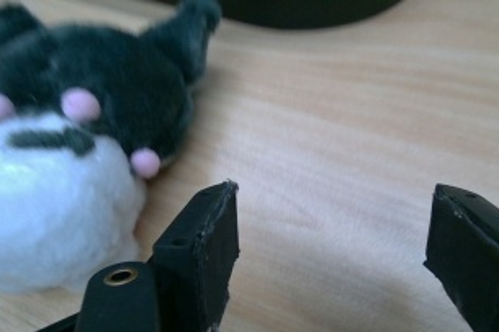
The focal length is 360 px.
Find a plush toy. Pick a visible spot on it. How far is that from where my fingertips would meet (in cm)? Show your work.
Where the fingertips would meet: pixel (331, 216), depth ≈ 11.2 cm
Plush toy: pixel (84, 107), depth ≈ 11.1 cm
Ahead = object depth − fingertip depth = 11.1 − 11.2 = -0.1 cm
Right of the fingertips ≈ -7.7 cm
Down from the fingertips ≈ -3.4 cm
Distance = √(ahead² + right² + down²) = √((-0.1)² + (-7.7)² + (-3.4)²) = 8.4 cm
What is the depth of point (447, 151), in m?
0.148
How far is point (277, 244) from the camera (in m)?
0.133
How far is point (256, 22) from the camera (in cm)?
18.9
